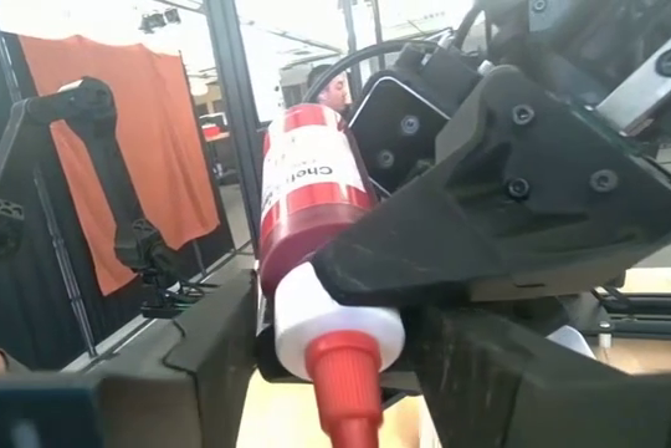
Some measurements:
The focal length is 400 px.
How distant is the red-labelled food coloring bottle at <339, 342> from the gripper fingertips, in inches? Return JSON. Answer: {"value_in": 1.3}
